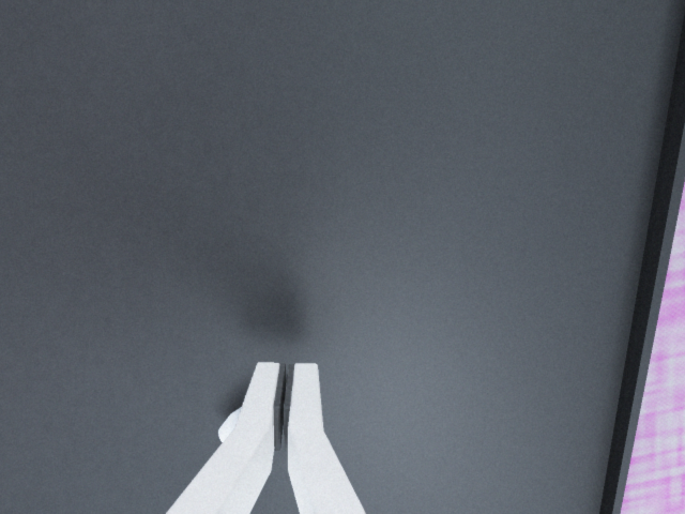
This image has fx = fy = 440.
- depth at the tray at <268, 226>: 14.3 cm.
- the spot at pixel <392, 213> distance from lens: 14.5 cm.
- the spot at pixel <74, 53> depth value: 12.1 cm.
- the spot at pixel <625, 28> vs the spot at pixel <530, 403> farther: The spot at pixel <530, 403>.
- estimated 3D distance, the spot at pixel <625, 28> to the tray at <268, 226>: 12.0 cm.
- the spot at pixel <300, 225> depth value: 14.4 cm.
